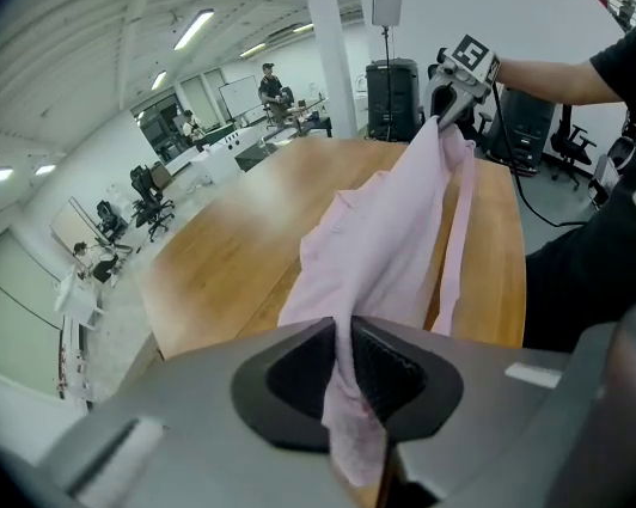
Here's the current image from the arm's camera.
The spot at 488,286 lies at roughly 9.9 inches from the camera.
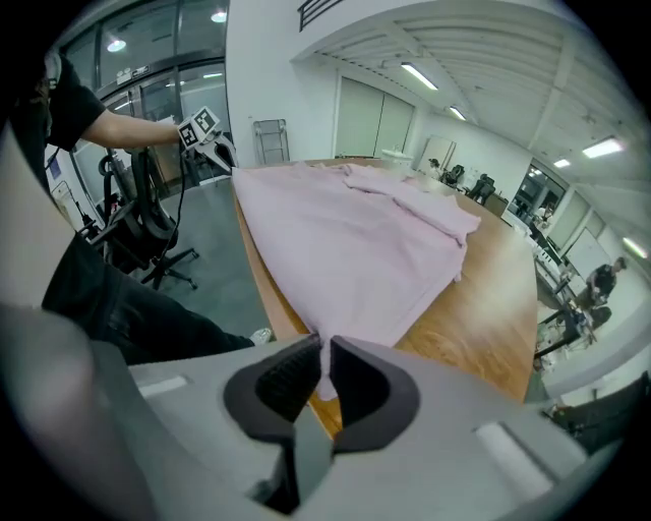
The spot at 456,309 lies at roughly 6.9 inches from the camera.
